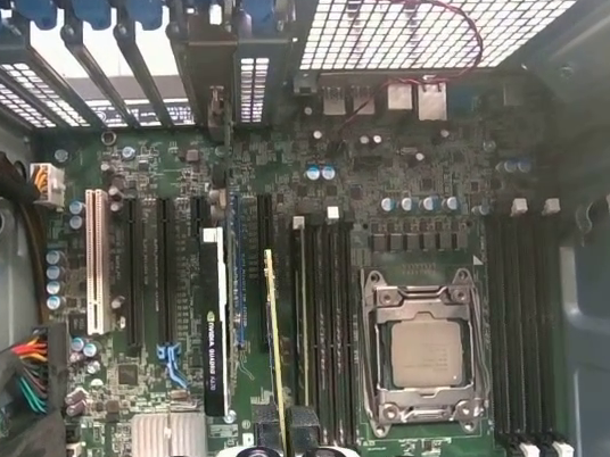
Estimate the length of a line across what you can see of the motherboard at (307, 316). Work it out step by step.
True size ≈ 30.0 cm
Endpoints: (68, 327), (551, 305)
Apparent size = √((551 - 68)² + (327 - 305)²) = 484 px
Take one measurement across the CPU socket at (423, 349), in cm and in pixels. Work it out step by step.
True size ≈ 8.4 cm
Endpoints: (419, 285), (428, 422)
Apparent size = √((428 - 419)² + (422 - 285)²) = 137 px
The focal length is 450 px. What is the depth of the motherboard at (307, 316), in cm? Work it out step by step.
Depth = focal length · true size / apparent size = 450 · 30.0 / 484 = 27.9 cm
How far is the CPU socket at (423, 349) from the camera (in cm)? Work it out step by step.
Depth = focal length · true size / apparent size = 450 · 8.4 / 137 = 27.6 cm
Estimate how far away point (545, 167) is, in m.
0.287
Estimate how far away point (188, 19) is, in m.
0.173
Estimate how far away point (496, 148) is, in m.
0.287
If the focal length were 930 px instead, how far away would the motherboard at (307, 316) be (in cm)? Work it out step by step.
Depth = focal length · true size / apparent size = 930 · 30.0 / 484 = 57.6 cm
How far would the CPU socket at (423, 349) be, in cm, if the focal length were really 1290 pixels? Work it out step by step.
Depth = focal length · true size / apparent size = 1290 · 8.4 / 137 = 79.1 cm
